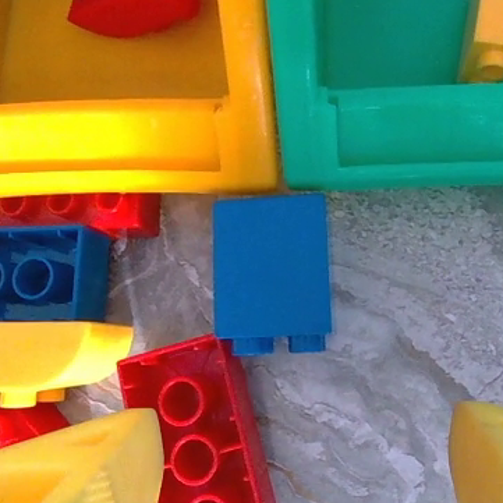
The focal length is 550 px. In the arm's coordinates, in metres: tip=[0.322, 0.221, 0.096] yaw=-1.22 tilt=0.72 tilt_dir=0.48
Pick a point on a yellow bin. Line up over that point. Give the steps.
Yellow bin: pixel (60, 142)
Spot straight below the gripper: (335, 407)
Offset right in the image ≈ -0.071 m
Offset up in the image ≈ 0.074 m
Image right, in the arm's axes = (cos(yaw), sin(yaw)) = (cos(-1.22), sin(-1.22)) = (0.344, -0.939)
Image up, in the arm's axes = (-sin(yaw), cos(yaw)) = (0.939, 0.344)
Move = offset right × image right + offset up × image up = -0.071 × (0.344, -0.939) + 0.074 × (0.939, 0.344) = (0.045, 0.092) m
Goal = tip + move = (0.322, 0.221) + (0.045, 0.092) = (0.367, 0.313) m
Length of the move = √(0.045² + 0.092²) = 0.102 m
Lined up before the move (within 0.02 m)? 0.102 ≥ 0.02, so no
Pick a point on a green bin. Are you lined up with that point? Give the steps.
Green bin: pixel (481, 128)
Spot straight below the gripper: (335, 407)
Offset right in the image ≈ 0.044 m
Offset up in the image ≈ 0.070 m
Image right, in the arm's axes = (cos(yaw), sin(yaw)) = (cos(-1.22), sin(-1.22)) = (0.344, -0.939)
Image up, in the arm's axes = (-sin(yaw), cos(yaw)) = (0.939, 0.344)
Move = offset right × image right + offset up × image up = 0.044 × (0.344, -0.939) + 0.070 × (0.939, 0.344) = (0.081, -0.017) m
Goal = tip + move = (0.322, 0.221) + (0.081, -0.017) = (0.403, 0.204) m
Length of the move = √(0.081² + (-0.017)²) = 0.083 m
Lined up (within 0.02 m)? 0.083 ≥ 0.02, so no
